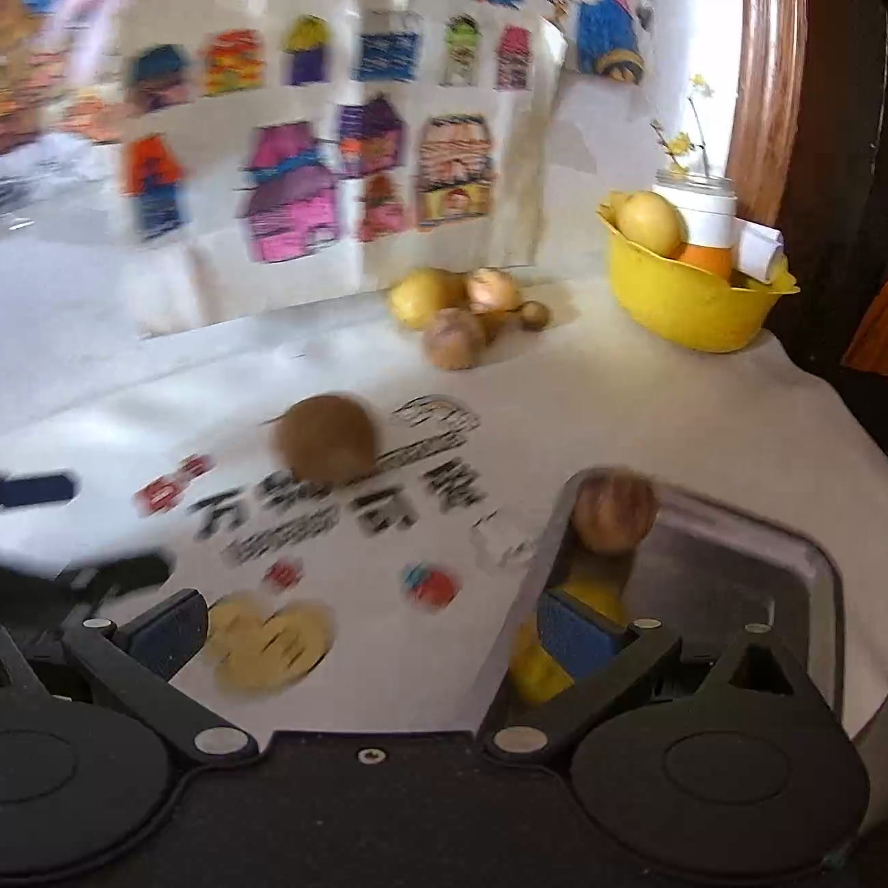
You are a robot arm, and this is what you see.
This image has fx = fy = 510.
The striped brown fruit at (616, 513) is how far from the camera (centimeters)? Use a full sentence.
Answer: Measured from the camera, the striped brown fruit at (616, 513) is 24.0 centimeters away.
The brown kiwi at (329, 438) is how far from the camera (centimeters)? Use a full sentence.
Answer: Measured from the camera, the brown kiwi at (329, 438) is 29.0 centimeters away.
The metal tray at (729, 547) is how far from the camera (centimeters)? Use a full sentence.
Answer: Measured from the camera, the metal tray at (729, 547) is 25.8 centimeters away.
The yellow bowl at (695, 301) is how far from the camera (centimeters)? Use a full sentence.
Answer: Measured from the camera, the yellow bowl at (695, 301) is 35.0 centimeters away.
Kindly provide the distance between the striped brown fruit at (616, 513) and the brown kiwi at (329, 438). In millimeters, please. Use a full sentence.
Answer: A string stretched from the striped brown fruit at (616, 513) to the brown kiwi at (329, 438) would measure 162 millimeters.
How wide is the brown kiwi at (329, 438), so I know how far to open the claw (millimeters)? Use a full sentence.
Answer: To grasp the brown kiwi at (329, 438), the gripper must open about 62 millimeters.
